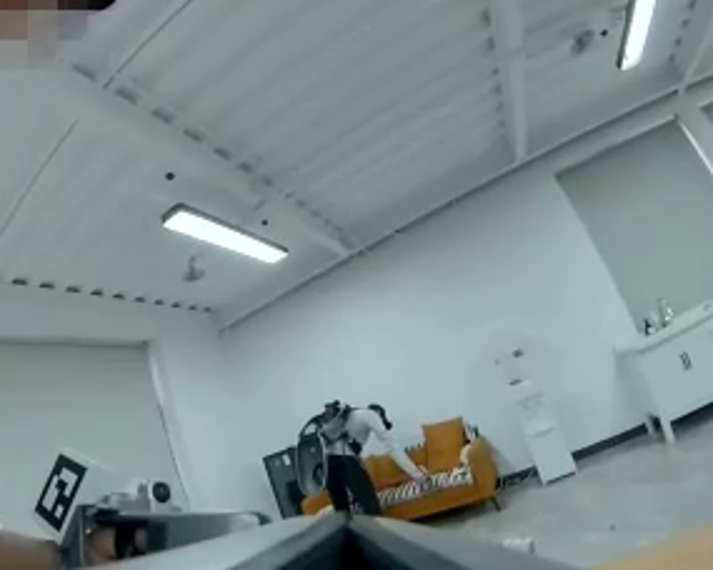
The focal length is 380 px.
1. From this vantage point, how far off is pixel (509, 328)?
~3.10 m.
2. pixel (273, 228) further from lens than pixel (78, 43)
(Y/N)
Y.
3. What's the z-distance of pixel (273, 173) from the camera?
~2.68 m.
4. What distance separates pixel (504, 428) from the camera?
~3.09 m.
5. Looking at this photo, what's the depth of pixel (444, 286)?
~3.59 m.
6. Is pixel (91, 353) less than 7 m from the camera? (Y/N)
Y.
